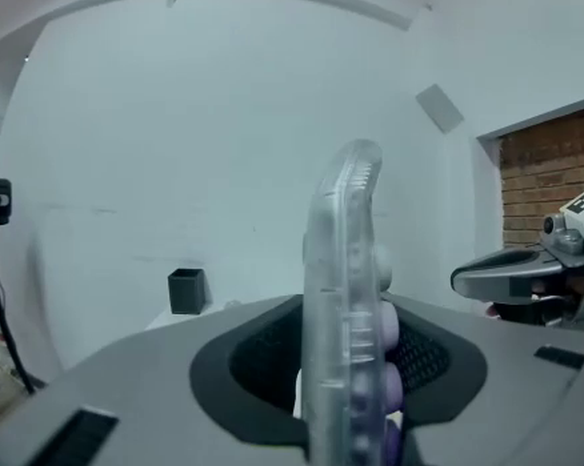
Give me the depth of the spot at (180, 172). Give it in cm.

67.7 centimeters

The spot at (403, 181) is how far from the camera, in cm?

76.7 centimeters

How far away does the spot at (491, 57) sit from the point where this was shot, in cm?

40.5 centimeters

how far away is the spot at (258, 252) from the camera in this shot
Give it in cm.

72.6 centimeters

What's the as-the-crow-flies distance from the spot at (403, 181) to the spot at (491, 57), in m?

0.767 meters

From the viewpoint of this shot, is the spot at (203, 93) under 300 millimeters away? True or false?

False

